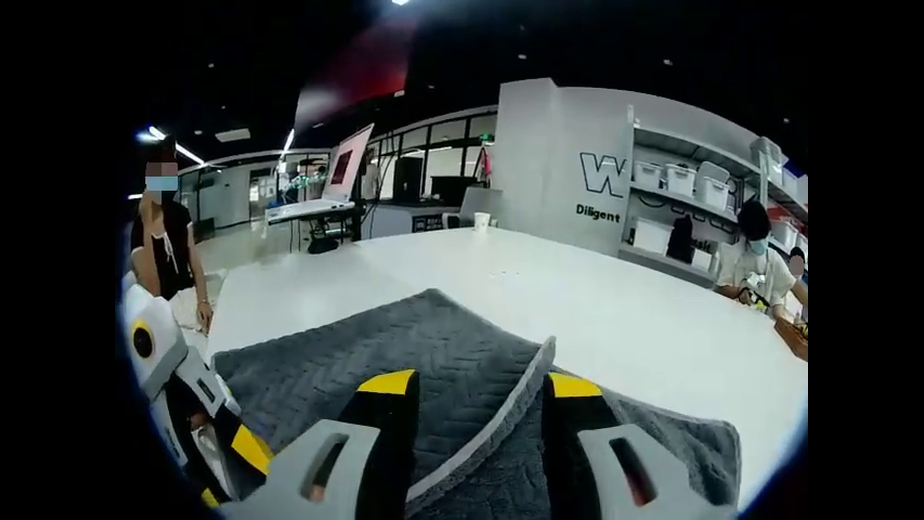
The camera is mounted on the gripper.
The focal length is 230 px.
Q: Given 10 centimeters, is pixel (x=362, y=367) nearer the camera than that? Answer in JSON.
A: {"value": false}
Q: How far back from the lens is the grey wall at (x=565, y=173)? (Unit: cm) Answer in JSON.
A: {"value_cm": 215.8}
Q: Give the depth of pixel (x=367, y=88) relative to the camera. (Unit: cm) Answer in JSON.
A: {"value_cm": 49.8}
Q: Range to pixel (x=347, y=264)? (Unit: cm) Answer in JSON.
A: {"value_cm": 53.2}
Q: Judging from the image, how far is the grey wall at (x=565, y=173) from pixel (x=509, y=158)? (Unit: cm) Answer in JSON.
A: {"value_cm": 73.3}
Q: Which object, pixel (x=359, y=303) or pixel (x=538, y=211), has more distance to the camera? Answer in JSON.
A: {"value": "pixel (x=538, y=211)"}
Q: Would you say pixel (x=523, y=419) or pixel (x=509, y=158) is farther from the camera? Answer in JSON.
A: {"value": "pixel (x=509, y=158)"}
